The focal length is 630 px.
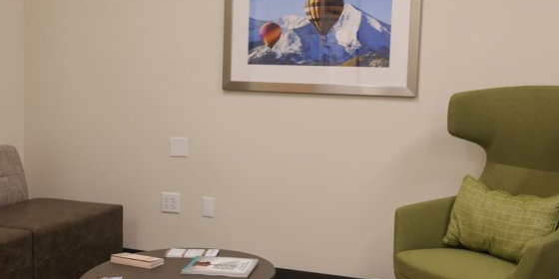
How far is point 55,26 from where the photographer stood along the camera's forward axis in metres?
4.03

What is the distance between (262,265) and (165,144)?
1386 mm

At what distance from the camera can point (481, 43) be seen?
3.20 meters

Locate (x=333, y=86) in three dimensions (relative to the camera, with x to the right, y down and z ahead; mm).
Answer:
(298, -293, 3458)

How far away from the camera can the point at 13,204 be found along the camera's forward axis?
3.60 meters

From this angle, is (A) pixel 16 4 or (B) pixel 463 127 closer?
(B) pixel 463 127

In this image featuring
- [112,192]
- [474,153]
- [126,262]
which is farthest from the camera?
[112,192]

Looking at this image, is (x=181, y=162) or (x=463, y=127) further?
(x=181, y=162)

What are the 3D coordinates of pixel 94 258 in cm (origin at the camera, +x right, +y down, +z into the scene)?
(-102, 66, 347)

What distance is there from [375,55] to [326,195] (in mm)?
820

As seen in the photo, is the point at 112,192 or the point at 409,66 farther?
the point at 112,192

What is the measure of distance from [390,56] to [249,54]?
0.81 m

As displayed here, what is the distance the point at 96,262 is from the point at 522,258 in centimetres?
225

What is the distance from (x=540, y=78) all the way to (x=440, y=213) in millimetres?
850

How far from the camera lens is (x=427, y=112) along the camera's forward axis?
10.9ft

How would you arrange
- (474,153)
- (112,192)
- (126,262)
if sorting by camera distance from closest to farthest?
(126,262), (474,153), (112,192)

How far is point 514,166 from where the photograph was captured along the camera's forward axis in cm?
301

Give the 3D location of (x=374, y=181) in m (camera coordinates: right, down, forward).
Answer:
(0.52, 0.23, 3.43)

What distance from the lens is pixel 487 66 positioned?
3.20 meters

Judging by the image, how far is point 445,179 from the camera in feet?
10.8

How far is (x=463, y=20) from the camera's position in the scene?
322cm

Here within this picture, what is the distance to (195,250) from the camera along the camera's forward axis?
9.57ft

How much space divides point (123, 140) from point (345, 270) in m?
1.59
